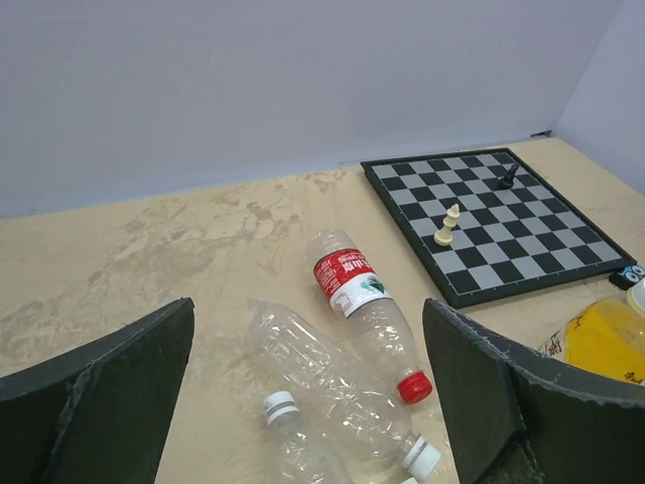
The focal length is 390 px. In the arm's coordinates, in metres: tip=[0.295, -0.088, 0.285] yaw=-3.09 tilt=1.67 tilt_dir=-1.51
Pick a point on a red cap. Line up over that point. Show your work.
Red cap: at (415, 387)
Going straight down, the gripper lands: below the image
Gap right in the image: about 0.112 m
Gap up in the image: about 0.089 m
Image right, in the arm's axes = (cos(yaw), sin(yaw)) = (cos(-3.09), sin(-3.09)) = (-0.999, -0.052)
Image up, in the arm's axes = (-sin(yaw), cos(yaw)) = (0.052, -0.999)
Move = gap right * image right + gap up * image up = 0.112 * (-0.999, -0.052) + 0.089 * (0.052, -0.999) = (-0.107, -0.095) m
Target = tip + move = (0.295, -0.088) + (-0.107, -0.095) = (0.188, -0.183) m
Distance to move = sqrt((-0.107)^2 + (-0.095)^2) = 0.143 m
Lined up to begin with (within 0.02 m)? 0.143 >= 0.02, so no
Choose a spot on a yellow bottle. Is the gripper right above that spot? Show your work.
Yellow bottle: at (601, 342)
Going straight down, the gripper lands: below the image
Gap right in the image: about 0.221 m
Gap up in the image: about 0.068 m
Image right, in the arm's axes = (cos(yaw), sin(yaw)) = (cos(-3.09), sin(-3.09)) = (-0.999, -0.052)
Image up, in the arm's axes = (-sin(yaw), cos(yaw)) = (0.052, -0.999)
Move = gap right * image right + gap up * image up = 0.221 * (-0.999, -0.052) + 0.068 * (0.052, -0.999) = (-0.217, -0.079) m
Target = tip + move = (0.295, -0.088) + (-0.217, -0.079) = (0.078, -0.167) m
Distance to move = sqrt((-0.217)^2 + (-0.079)^2) = 0.231 m
Lined up (within 0.02 m)? 0.231 >= 0.02, so no
